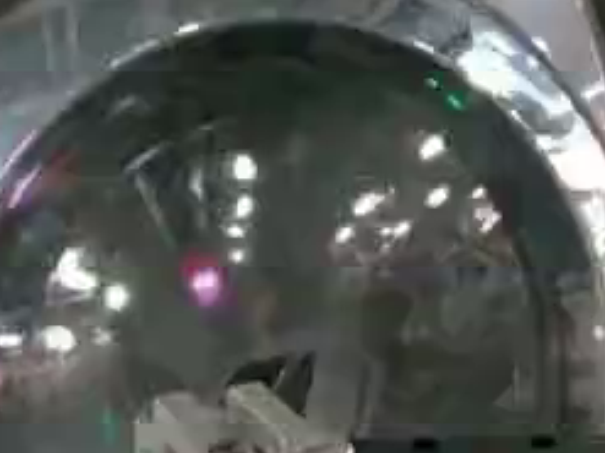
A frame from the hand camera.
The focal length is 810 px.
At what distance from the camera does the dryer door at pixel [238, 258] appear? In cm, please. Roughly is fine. I'd say 55 cm.
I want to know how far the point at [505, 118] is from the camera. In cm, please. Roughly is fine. Around 57 cm.
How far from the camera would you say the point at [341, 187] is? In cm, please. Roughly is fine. Looks like 57 cm.
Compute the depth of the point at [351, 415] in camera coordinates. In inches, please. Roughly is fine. The camera is 22 in from the point at [351, 415].
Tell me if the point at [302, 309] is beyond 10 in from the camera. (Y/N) Y
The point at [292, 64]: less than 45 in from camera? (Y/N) Y
